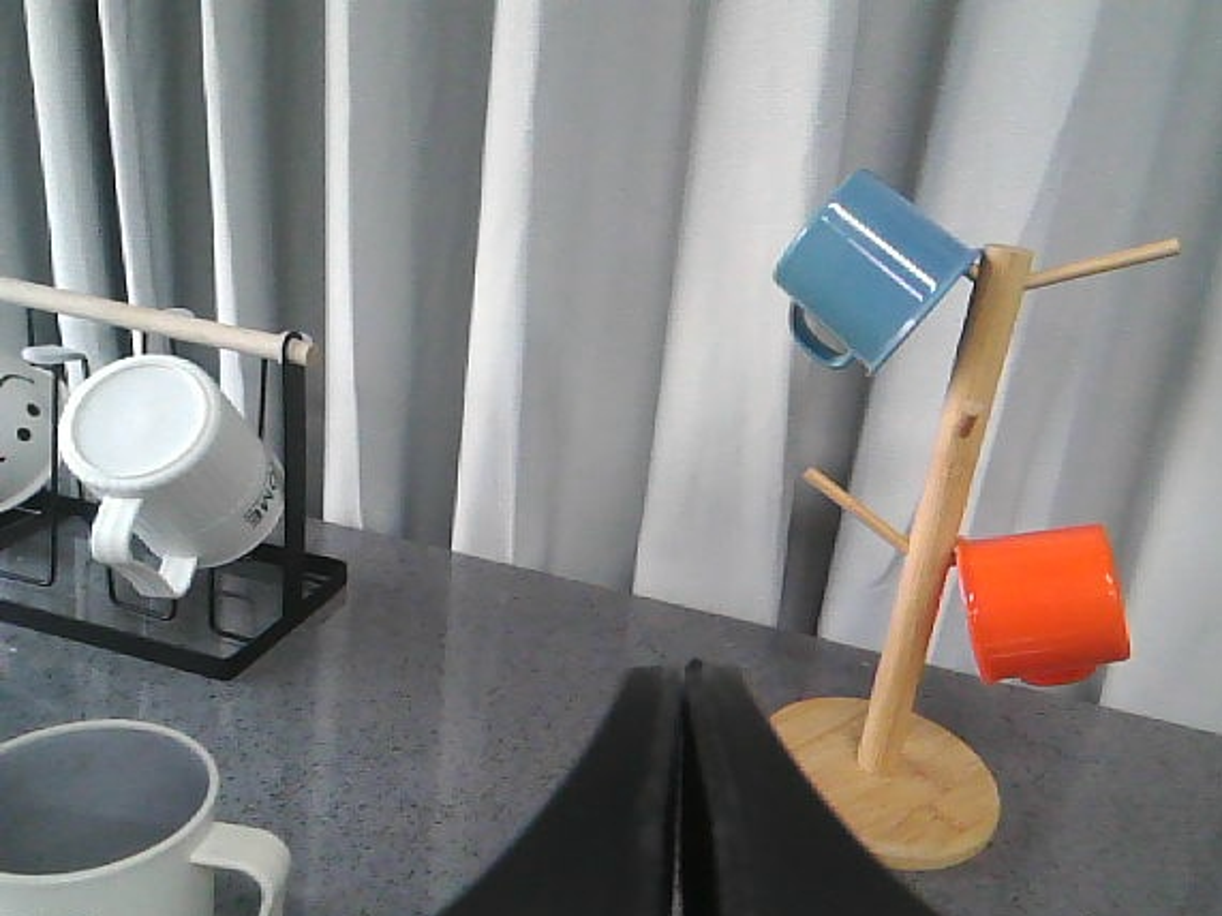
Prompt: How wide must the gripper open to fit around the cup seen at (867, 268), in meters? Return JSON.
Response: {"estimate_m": 0.085}

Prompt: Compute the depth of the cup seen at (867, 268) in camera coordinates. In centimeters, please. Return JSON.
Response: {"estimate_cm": 47.3}

